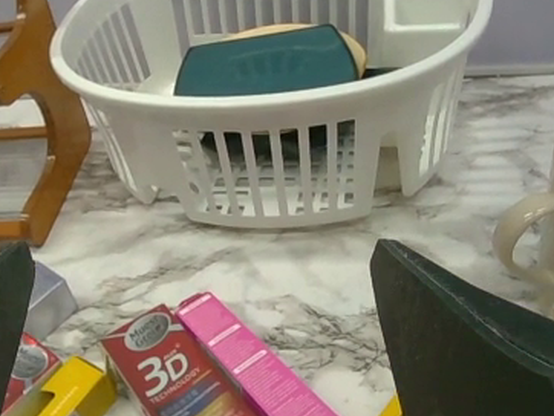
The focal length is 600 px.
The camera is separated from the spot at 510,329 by 9.2 cm.
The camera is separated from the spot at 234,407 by 38.6 cm.
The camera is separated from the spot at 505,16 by 71.9 cm.
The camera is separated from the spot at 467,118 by 66.4 cm.
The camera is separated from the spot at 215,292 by 51.2 cm.
